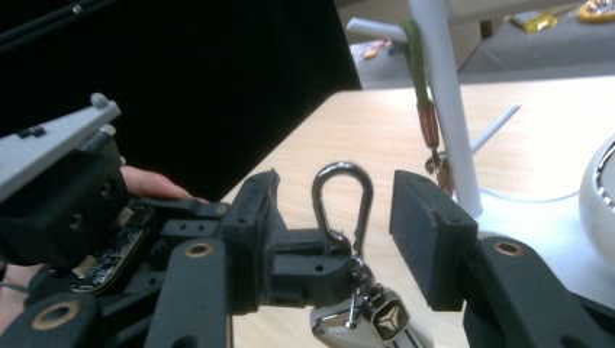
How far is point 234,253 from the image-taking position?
0.072m

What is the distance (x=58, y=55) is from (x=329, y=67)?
95.6 centimetres

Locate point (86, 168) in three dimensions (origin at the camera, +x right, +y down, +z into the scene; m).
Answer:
(-0.090, -0.002, 0.128)

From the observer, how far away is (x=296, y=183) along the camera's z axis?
48.9cm

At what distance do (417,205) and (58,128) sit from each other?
0.133 m

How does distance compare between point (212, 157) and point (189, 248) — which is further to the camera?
point (212, 157)

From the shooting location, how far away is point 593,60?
1428 mm

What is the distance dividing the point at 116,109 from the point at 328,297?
11.8 centimetres

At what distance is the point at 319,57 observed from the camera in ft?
4.479

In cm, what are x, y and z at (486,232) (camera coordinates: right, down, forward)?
(16.1, 5.3, 28.1)

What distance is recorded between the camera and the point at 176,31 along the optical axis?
0.985 metres

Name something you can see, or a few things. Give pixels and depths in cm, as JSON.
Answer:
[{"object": "silver carabiner", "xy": [344, 196], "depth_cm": 42.0}, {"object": "key fob", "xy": [377, 321], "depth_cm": 12.6}]

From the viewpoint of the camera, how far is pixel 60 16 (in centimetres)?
79.7

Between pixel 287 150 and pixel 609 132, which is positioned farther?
pixel 287 150

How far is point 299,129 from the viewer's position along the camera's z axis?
2.052 ft

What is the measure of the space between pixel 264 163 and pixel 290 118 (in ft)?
2.672

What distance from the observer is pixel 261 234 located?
77 millimetres

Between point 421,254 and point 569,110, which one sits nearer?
point 421,254
